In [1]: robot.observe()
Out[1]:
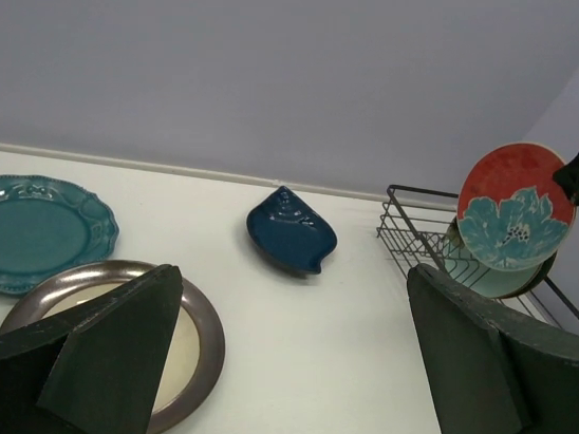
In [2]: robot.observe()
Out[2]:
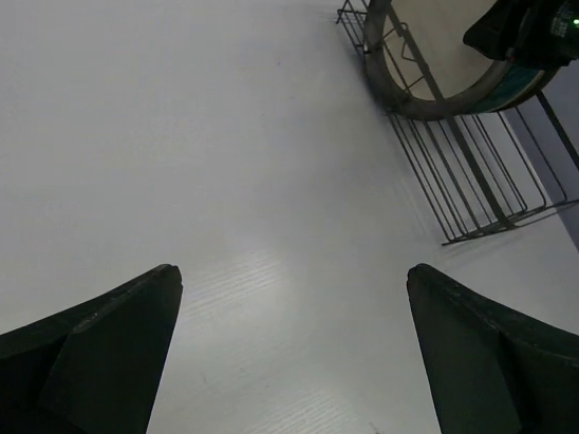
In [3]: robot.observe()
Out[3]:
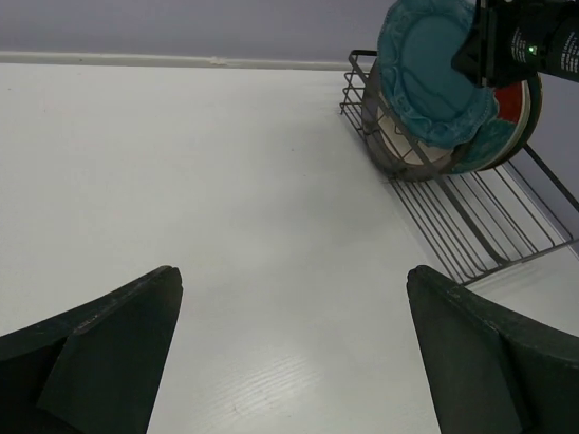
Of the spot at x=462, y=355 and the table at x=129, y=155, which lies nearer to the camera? The spot at x=462, y=355
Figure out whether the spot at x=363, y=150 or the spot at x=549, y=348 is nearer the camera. The spot at x=549, y=348
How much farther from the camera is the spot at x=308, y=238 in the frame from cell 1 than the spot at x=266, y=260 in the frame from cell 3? 22 centimeters
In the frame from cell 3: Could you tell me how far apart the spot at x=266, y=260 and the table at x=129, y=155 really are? 21 centimeters
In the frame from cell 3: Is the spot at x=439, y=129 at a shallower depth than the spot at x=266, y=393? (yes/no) No
